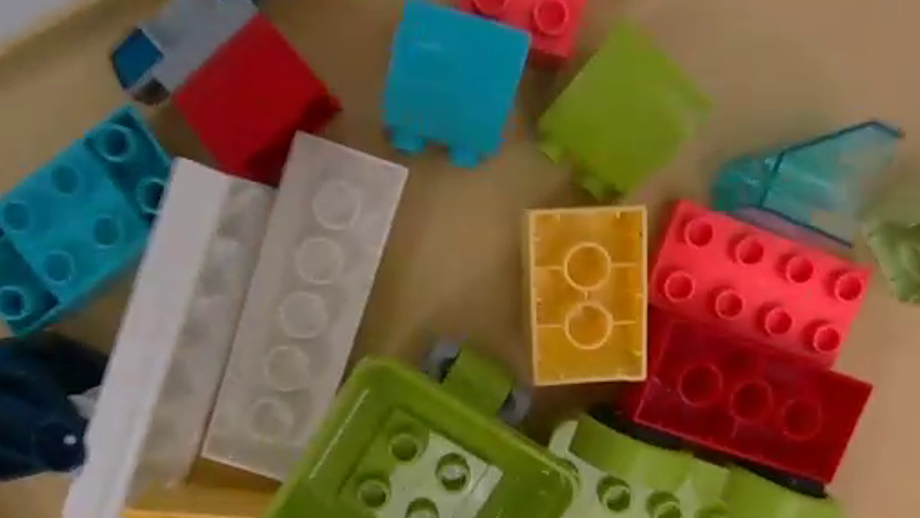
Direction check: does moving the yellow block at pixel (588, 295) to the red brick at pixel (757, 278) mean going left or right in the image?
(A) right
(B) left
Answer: A
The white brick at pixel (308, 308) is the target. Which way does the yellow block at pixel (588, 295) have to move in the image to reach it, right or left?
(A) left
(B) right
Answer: A
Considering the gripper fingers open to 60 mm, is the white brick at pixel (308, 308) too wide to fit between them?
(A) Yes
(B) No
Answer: B
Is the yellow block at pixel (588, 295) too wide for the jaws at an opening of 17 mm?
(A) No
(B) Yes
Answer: B
